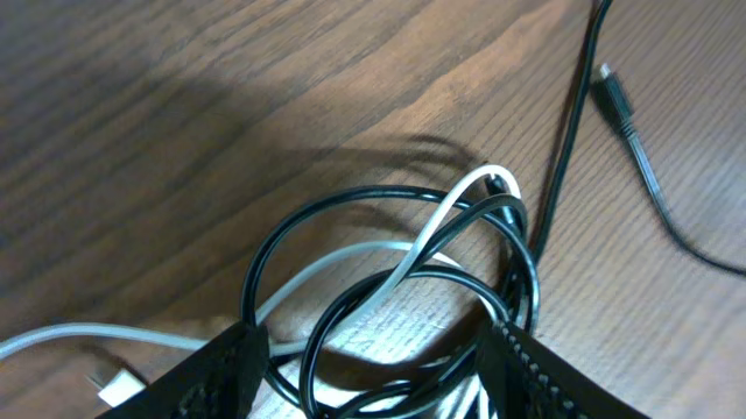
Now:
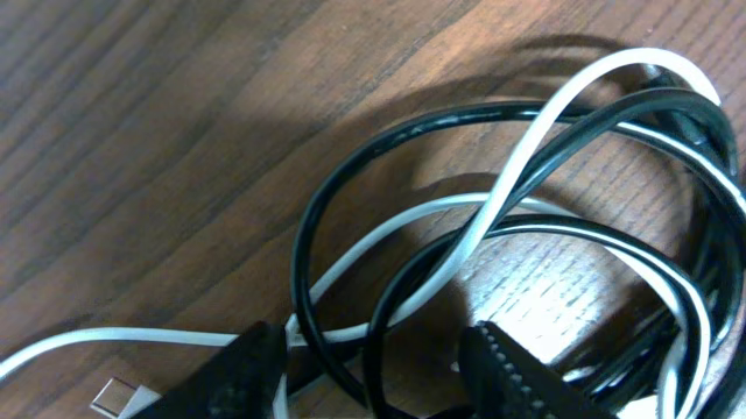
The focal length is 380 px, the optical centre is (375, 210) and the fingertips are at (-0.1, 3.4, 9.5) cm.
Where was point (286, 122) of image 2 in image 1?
[246, 183]
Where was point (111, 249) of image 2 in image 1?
[94, 267]
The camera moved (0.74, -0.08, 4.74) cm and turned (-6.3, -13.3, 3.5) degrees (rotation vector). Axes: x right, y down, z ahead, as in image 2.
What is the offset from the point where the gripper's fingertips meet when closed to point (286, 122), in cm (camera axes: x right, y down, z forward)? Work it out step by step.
Match in image 1: (246, 183)
Lens distortion: small
With the camera's turn undone = (246, 183) rotated by (6.3, 13.3, -3.5) degrees = (335, 148)
Parallax in x = 335 − 286 = 49 px
Pixels from centre = 335 − 375 = -40 px
Depth = (focal length × move right − pixels from centre × move ahead) ÷ parallax = (380 × 0.74 − (-40) × 4.74) ÷ 49 = (281.2 − (-189.6)) ÷ 49 = 470.8 ÷ 49 = 9.6 cm
Right of the camera = (x − centre x) × depth ÷ focal length = (286 − 375) × 9.6 ÷ 380 = -2.2 cm
Down from the camera = (y − centre y) × depth ÷ focal length = (122 − 210) × 9.6 ÷ 380 = -2.2 cm
From the fingertips = (right, down, depth) − fingertips = (-2.2, -2.2, 9.6) − (-0.1, 3.4, 9.5) = (-2.1, -5.6, 0.1) cm
If I closed now, would that point be between the fingertips? no
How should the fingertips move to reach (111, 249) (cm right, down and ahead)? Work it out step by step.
Match in image 1: (94, 267)
Lens distortion: small
With the camera's turn undone = (94, 267) rotated by (6.3, 13.3, -3.5) degrees = (217, 232)
Parallax in x = 217 − 111 = 106 px
Pixels from centre = 217 − 375 = -158 px
Depth = (focal length × move right − pixels from centre × move ahead) ÷ parallax = (380 × 0.74 − (-158) × 4.74) ÷ 106 = (281.2 − (-748.92)) ÷ 106 = 1030.12 ÷ 106 = 9.7 cm
Right of the camera = (x − centre x) × depth ÷ focal length = (111 − 375) × 9.7 ÷ 380 = -6.7 cm
Down from the camera = (y − centre y) × depth ÷ focal length = (249 − 210) × 9.7 ÷ 380 = 1.0 cm
From the fingertips = (right, down, depth) − fingertips = (-6.7, 1.0, 9.7) − (-0.1, 3.4, 9.5) = (-6.6, -2.4, 0.2) cm
If I closed now, would that point be between the fingertips? no
